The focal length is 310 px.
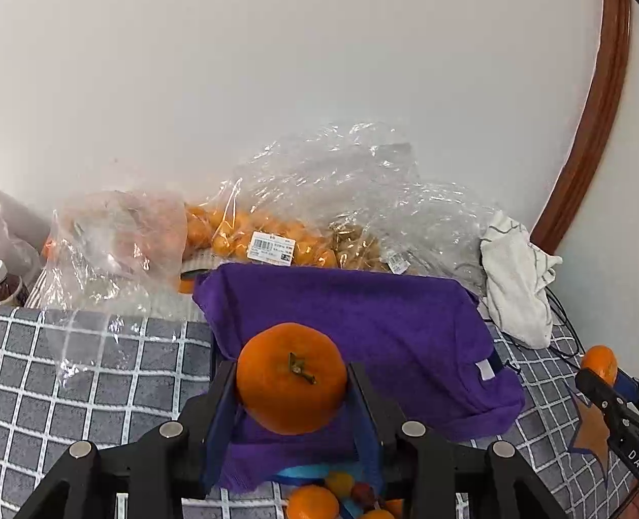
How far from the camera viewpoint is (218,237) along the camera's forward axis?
0.396 metres

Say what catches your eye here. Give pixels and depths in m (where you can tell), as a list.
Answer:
- bottle [4,286]
- stem [296,368]: 0.100 m
- purple towel [373,329]: 0.356 m

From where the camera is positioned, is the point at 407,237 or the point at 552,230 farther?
the point at 552,230

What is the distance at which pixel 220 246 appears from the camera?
15.53 inches

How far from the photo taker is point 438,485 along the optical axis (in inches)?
2.06

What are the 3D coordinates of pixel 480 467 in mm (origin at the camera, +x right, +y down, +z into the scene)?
(44, 53, 61)

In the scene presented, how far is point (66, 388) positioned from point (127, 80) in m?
0.383

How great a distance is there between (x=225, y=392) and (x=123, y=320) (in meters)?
0.250

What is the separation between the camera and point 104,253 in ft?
0.923

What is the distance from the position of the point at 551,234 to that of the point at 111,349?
857 mm

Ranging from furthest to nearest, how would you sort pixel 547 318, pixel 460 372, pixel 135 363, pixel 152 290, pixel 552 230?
pixel 552 230
pixel 547 318
pixel 460 372
pixel 152 290
pixel 135 363

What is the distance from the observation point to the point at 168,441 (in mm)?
63

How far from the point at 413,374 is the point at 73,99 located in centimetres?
57.3

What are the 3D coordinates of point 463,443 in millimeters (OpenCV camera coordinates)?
(157, 186, 261)

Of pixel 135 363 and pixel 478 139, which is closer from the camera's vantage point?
pixel 135 363

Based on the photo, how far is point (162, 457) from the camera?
0.056 metres

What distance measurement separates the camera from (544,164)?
0.530m

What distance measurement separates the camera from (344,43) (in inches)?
13.85
